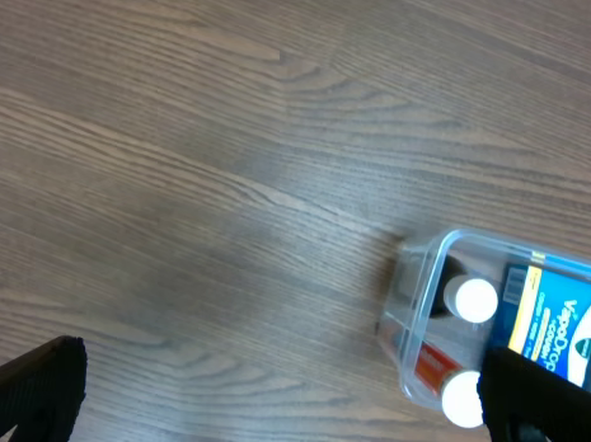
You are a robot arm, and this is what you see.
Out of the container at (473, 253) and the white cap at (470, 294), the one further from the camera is the container.
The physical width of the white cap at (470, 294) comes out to 3.4 cm.
